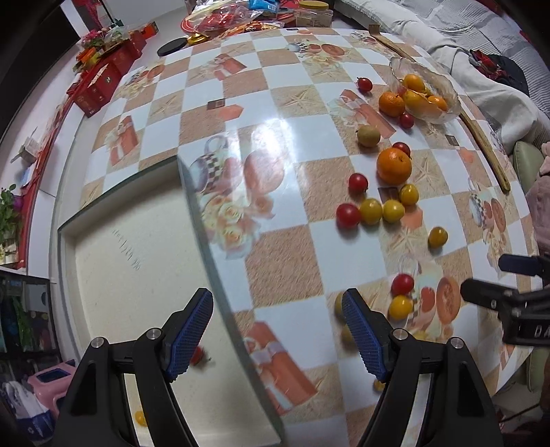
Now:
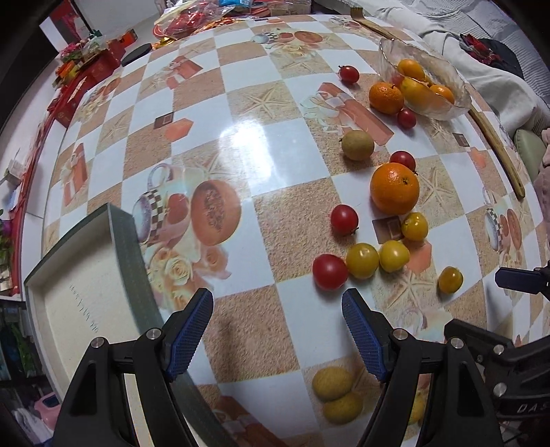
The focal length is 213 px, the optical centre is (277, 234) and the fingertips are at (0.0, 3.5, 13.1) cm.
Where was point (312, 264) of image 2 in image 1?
[336, 210]
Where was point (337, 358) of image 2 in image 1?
[353, 286]
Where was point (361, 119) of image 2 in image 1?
[372, 119]
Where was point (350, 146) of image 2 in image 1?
[363, 135]
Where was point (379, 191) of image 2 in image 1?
[382, 166]
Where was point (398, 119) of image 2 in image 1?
[400, 121]
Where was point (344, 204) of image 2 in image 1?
[358, 173]
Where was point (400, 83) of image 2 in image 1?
[403, 94]
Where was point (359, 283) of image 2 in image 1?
[369, 228]
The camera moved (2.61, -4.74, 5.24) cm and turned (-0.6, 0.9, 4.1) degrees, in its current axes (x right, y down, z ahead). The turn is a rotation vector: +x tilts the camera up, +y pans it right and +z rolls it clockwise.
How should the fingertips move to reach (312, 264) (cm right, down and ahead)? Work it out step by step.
Match in image 1: (336, 210)
Lens distortion: small
Corrected for the turn = (336, 210) rotated by (0.6, -0.9, -4.1) degrees = (331, 204)
Parallax in y = 204 − 264 = -60 px
Pixels from centre = 204 − 234 = -30 px
Depth = (focal length × move down − pixels from centre × move ahead) / parallax = (213 × (-4.74) − (-30) × 5.24) / (-60) = (-1009.62 − (-157.2)) / (-60) = -852.42 / (-60) = 14.2 cm
Right of the camera = (x − centre x) × depth / focal length = (312 − 277) × 14.2 / 213 = 2.3 cm
Down from the camera = (y − centre y) × depth / focal length = (264 − 234) × 14.2 / 213 = 2.0 cm
Offset = (right, down, depth) − fingertips = (2.3, 2.0, 14.2) − (0.0, 3.5, 13.1) = (2.3, -1.5, 1.1) cm
If I closed now, would that point be between the fingertips? maybe
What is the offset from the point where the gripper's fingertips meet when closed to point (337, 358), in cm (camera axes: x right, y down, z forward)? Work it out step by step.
Match in image 1: (353, 286)
Lens distortion: too large to triangulate
Depth by eye ≈ 12.8 cm
Right of the camera ≈ 4.3 cm
Down from the camera ≈ 8.8 cm
Offset = (right, down, depth) − fingertips = (4.3, 8.8, 12.8) − (0.0, 3.5, 13.1) = (4.3, 5.3, -0.3) cm
If I closed now, would that point be between the fingertips? no
